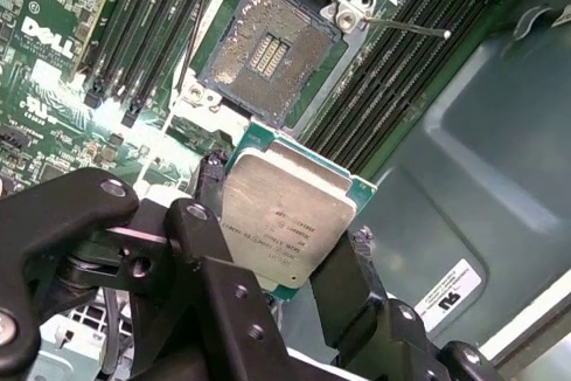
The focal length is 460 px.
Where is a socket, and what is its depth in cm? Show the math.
Location: (270, 50)
Edges: (238, 105), (301, 1)
Span in the image = √((301 − 238)² + (105 − 1)²) = 122 px
Physical span ≈ 5.9 cm
Distance = focal length × physical span / span in the image = 460 × 5.9 / 122 = 22.2 cm
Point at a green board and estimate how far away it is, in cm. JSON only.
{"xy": [49, 33], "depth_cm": 23.0}
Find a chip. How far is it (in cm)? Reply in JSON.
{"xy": [284, 223], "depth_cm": 14.8}
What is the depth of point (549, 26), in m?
0.205
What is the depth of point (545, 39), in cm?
20.4
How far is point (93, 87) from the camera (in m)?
0.233
